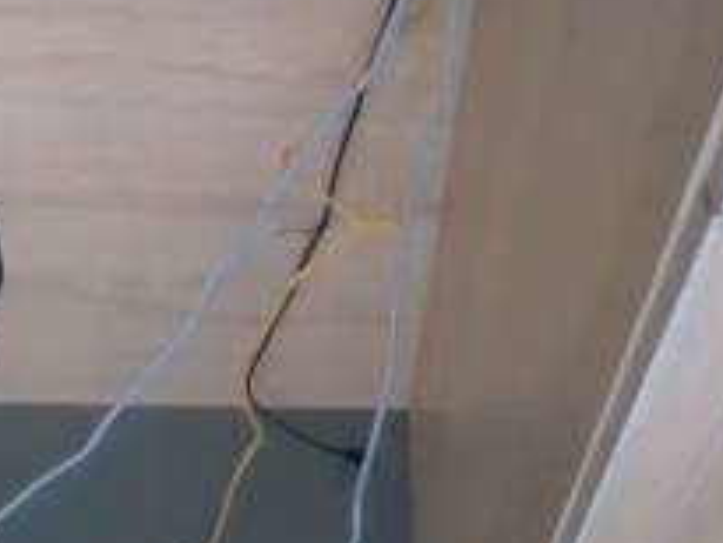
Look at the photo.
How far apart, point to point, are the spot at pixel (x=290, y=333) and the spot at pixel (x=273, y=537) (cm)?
20.8
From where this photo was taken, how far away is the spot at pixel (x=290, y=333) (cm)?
119.8
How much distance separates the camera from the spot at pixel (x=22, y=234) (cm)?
111.0
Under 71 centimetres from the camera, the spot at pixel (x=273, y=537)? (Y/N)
N
